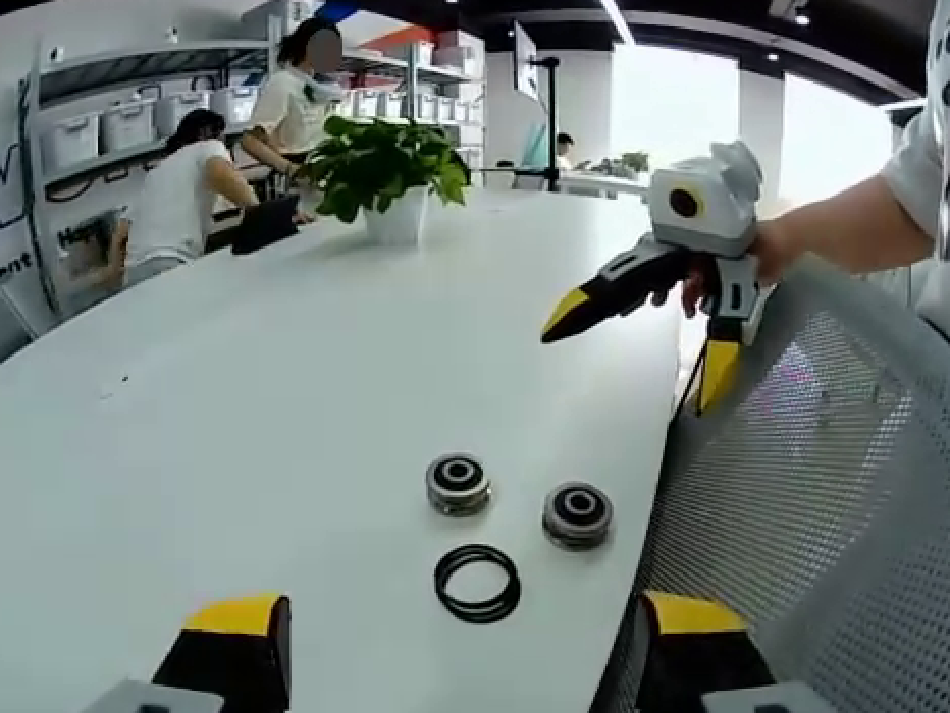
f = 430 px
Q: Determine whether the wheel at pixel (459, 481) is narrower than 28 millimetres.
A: Nope.
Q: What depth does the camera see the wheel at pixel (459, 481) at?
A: Approx. 269 millimetres.
